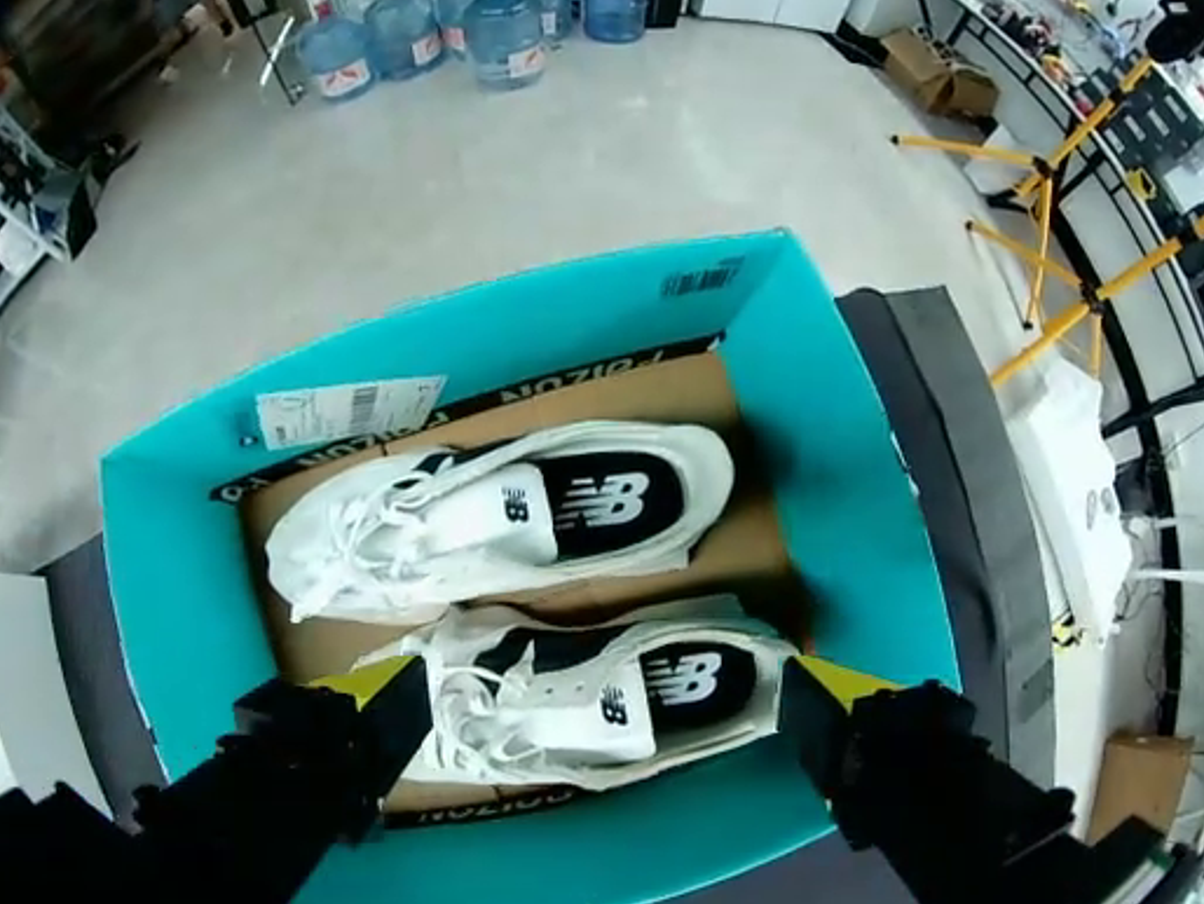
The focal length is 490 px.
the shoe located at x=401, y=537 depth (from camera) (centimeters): 24
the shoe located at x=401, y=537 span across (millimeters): 74
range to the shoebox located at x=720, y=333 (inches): 13
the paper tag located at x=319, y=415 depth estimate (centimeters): 24
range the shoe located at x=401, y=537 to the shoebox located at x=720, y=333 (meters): 0.24
